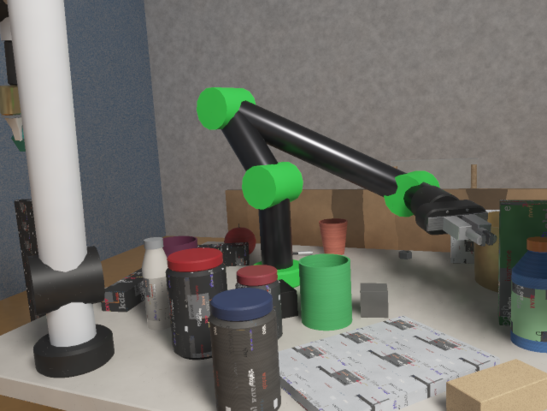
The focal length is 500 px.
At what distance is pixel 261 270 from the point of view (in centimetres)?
71.7

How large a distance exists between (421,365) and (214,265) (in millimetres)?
288

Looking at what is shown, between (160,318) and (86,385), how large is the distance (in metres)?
0.177

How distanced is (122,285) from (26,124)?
0.400 metres

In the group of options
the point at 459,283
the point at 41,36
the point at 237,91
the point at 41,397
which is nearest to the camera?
the point at 41,36

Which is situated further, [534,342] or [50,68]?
[534,342]

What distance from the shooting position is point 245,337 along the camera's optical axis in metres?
0.501

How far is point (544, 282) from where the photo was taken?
629mm

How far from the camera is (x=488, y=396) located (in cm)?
48.6

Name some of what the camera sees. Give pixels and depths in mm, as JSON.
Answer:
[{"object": "jar", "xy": [193, 298], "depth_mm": 655}, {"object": "box", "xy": [502, 389], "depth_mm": 499}, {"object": "cube", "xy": [373, 300], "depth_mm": 782}]

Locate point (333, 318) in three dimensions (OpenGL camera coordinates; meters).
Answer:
(0.090, -0.169, -0.744)

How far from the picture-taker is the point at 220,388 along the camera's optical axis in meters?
0.523

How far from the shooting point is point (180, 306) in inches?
26.00

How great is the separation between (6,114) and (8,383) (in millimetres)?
481

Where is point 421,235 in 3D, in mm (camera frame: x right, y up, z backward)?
(386, -77, -1298)

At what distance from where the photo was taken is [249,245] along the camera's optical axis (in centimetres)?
117.3

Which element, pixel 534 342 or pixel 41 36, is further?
pixel 534 342

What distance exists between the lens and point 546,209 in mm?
686
